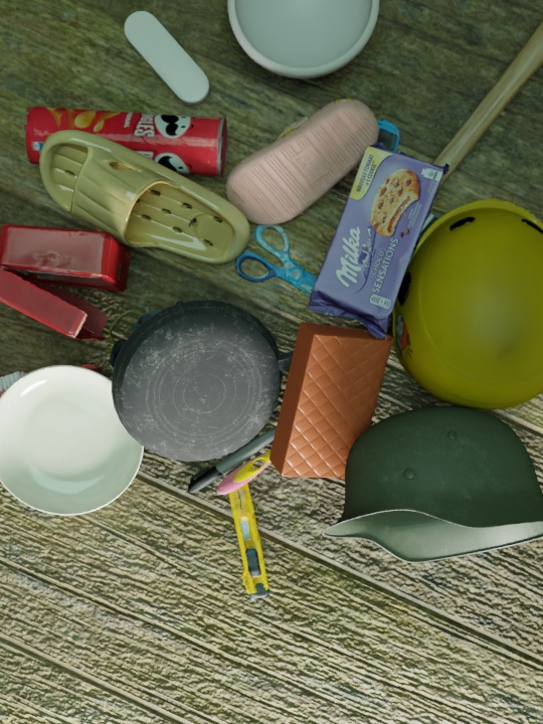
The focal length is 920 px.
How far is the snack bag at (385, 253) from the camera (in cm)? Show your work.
Edges: (406, 155), (347, 317)
Physical size ≈ 19.6 cm
Apparent size = √((406 − 347)² + (317 − 155)²) = 172 px
Distance from the camera = focal length × physical size ÷ apparent size = 920 × 19.6 ÷ 172 = 104.8 cm
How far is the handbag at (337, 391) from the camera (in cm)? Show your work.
Edges: (346, 328), (311, 478)
Physical size ≈ 17.8 cm
Apparent size = √((346 − 311)² + (478 − 328)²) = 154 px
Distance from the camera = focal length × physical size ÷ apparent size = 920 × 17.8 ÷ 154 = 106.3 cm
